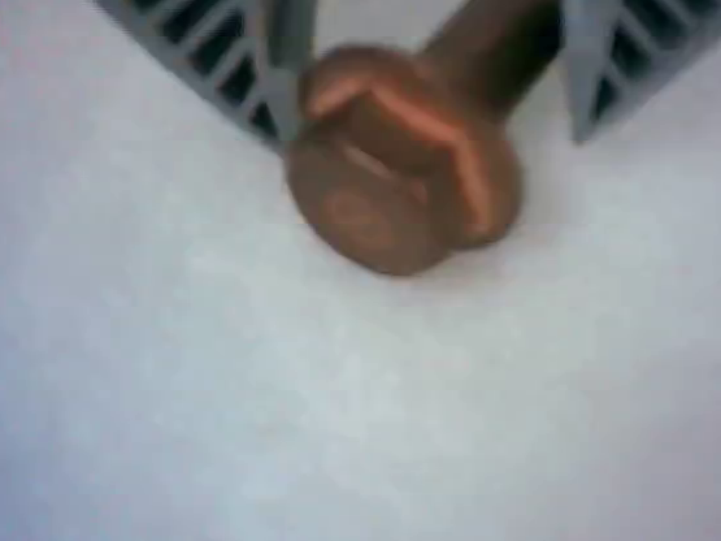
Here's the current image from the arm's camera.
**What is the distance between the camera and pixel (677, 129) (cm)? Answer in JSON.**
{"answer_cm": 11.1}

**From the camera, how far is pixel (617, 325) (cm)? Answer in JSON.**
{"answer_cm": 12.9}

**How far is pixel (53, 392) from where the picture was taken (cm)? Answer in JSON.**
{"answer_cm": 14.2}

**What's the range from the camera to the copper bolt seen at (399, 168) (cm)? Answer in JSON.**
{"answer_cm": 7.6}

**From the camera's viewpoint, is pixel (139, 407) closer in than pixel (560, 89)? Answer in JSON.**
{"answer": false}

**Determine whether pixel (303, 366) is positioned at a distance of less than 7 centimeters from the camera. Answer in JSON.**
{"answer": false}

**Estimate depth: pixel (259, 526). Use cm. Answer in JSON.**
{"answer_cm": 16.0}

